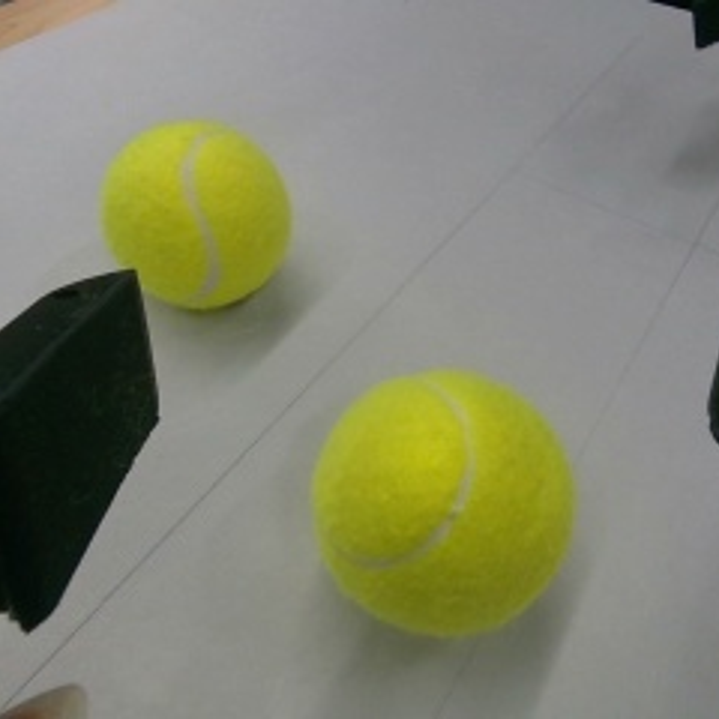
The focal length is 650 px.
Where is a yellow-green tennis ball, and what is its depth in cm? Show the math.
Location: (196, 205)
Edges: (103, 215), (289, 215)
Size in pixels = 289 - 103 = 186 px
Actual size ≈ 6.1 cm
Distance = focal length · actual size / size in pixels = 650 · 6.1 / 186 = 21.3 cm
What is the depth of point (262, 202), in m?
0.220
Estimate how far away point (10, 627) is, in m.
0.170
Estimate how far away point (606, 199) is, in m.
0.313
